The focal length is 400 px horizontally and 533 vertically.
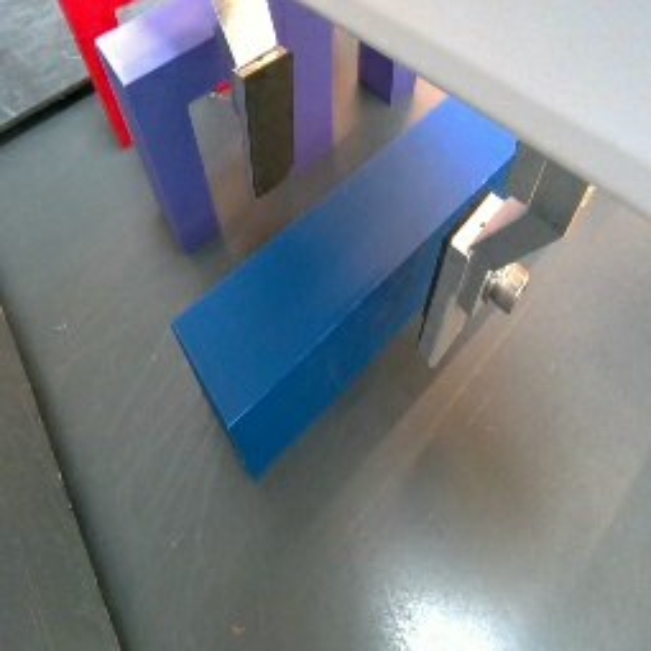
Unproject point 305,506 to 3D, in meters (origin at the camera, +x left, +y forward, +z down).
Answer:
(0.007, 0.140, 0.048)

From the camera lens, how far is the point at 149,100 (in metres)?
0.145

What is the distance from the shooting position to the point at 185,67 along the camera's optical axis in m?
0.148

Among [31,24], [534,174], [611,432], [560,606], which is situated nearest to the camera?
[534,174]

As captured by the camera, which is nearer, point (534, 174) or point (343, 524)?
point (534, 174)

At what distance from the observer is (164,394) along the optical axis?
0.161 meters

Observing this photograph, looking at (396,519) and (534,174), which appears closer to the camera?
(534,174)

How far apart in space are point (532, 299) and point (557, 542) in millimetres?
76

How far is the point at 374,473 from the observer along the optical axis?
0.144 m

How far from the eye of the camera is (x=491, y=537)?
13.3cm

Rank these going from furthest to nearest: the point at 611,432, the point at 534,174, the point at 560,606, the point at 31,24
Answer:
the point at 31,24 → the point at 611,432 → the point at 560,606 → the point at 534,174

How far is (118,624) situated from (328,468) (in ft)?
0.255

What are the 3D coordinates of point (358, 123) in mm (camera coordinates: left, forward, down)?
(-19, 230, -87)

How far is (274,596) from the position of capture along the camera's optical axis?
0.420 feet

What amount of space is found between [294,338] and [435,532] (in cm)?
6.8

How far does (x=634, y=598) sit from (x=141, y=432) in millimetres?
173

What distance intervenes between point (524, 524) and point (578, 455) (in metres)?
0.030

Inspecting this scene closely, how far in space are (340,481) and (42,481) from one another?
0.103m

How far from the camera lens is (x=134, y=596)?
0.425 ft

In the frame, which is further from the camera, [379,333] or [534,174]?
[379,333]

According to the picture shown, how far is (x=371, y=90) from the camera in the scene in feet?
0.798

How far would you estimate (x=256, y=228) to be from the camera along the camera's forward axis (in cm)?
19.8

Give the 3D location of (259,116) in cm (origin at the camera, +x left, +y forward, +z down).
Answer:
(2.2, 13.4, -5.3)
